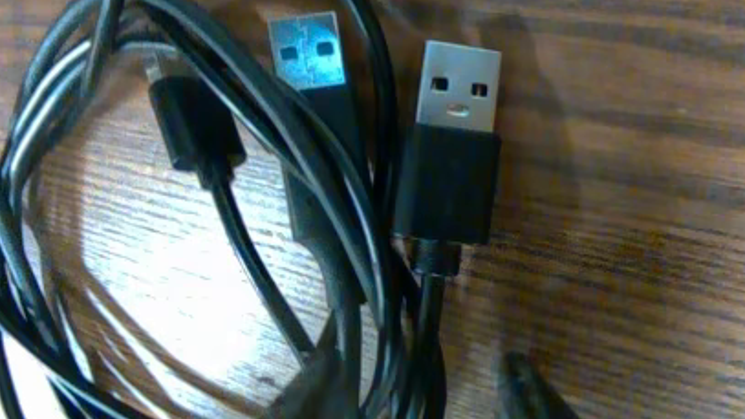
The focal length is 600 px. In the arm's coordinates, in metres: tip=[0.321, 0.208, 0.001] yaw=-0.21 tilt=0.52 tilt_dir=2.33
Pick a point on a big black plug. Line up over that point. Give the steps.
Big black plug: pixel (451, 143)
Where the gripper would land: (425, 378)
Gap right in the image ~ 0.004 m
Gap up in the image ~ 0.039 m
Image right, in the arm's axes = (cos(yaw), sin(yaw)) = (cos(-0.21), sin(-0.21)) = (0.978, -0.208)
Image up, in the arm's axes = (-sin(yaw), cos(yaw)) = (0.208, 0.978)
Move = gap right * image right + gap up * image up = 0.004 * (0.978, -0.208) + 0.039 * (0.208, 0.978) = (0.012, 0.037) m
New position = tip + move = (0.321, 0.208) + (0.012, 0.037) = (0.333, 0.245) m
Length of the move = sqrt(0.012**2 + 0.037**2) = 0.039 m
Lined up before the move (within 0.02 m)? 0.039 >= 0.02, so no
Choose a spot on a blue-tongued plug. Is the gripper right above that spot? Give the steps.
Blue-tongued plug: pixel (315, 53)
Where the gripper would land: (425, 378)
Gap right in the image ~ -0.020 m
Gap up in the image ~ 0.052 m
Image right, in the arm's axes = (cos(yaw), sin(yaw)) = (cos(-0.21), sin(-0.21)) = (0.978, -0.208)
Image up, in the arm's axes = (-sin(yaw), cos(yaw)) = (0.208, 0.978)
Move = gap right * image right + gap up * image up = -0.020 * (0.978, -0.208) + 0.052 * (0.208, 0.978) = (-0.009, 0.055) m
New position = tip + move = (0.321, 0.208) + (-0.009, 0.055) = (0.312, 0.263) m
Length of the move = sqrt((-0.009)**2 + 0.055**2) = 0.056 m
Lined up (within 0.02 m)? 0.056 >= 0.02, so no
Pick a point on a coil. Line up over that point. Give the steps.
Coil: pixel (8, 240)
Where the gripper would land: (425, 378)
Gap right in the image ~ -0.111 m
Gap up in the image ~ 0.008 m
Image right, in the arm's axes = (cos(yaw), sin(yaw)) = (cos(-0.21), sin(-0.21)) = (0.978, -0.208)
Image up, in the arm's axes = (-sin(yaw), cos(yaw)) = (0.208, 0.978)
Move = gap right * image right + gap up * image up = -0.111 * (0.978, -0.208) + 0.008 * (0.208, 0.978) = (-0.107, 0.031) m
New position = tip + move = (0.321, 0.208) + (-0.107, 0.031) = (0.214, 0.239) m
Length of the move = sqrt((-0.107)**2 + 0.031**2) = 0.111 m
Lined up before the move (within 0.02 m)? 0.111 >= 0.02, so no
